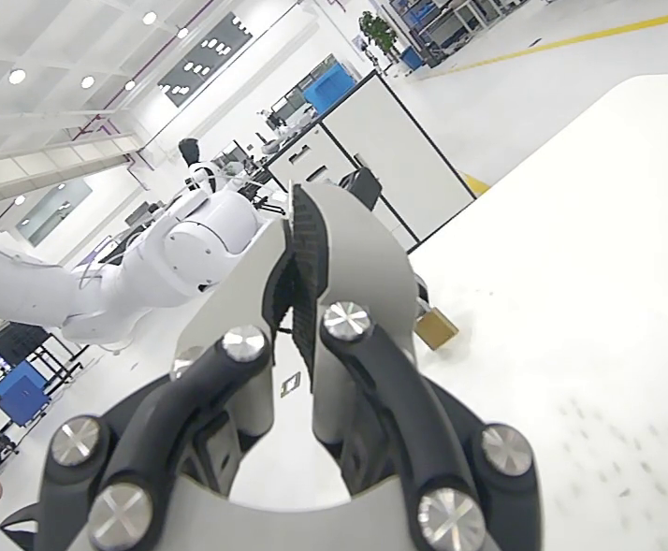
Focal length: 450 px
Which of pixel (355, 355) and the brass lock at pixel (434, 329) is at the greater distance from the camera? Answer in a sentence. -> The brass lock at pixel (434, 329), it's more distant.
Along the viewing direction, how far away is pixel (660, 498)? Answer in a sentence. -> The camera is 255 mm from pixel (660, 498).
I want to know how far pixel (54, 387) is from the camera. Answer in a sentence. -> The camera is 4295 mm from pixel (54, 387).
